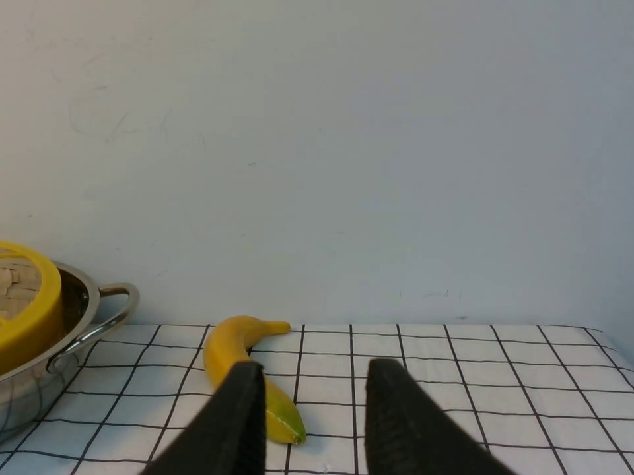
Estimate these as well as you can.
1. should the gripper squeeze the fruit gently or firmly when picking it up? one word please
gently
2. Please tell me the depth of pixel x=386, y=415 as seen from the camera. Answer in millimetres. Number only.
102
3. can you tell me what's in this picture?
a banana lies on a white surface with a grid of dark lines, with part of a metal pot or bowl holding something yellow at the left edge, a plain pale wall behind, and two dark gripper fingers in front.
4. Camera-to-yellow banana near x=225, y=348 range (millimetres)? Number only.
493
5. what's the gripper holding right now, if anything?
nothing, it's empty
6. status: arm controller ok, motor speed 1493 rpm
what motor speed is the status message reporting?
the motor speed is 1493 rpm.
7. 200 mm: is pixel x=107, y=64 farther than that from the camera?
Yes
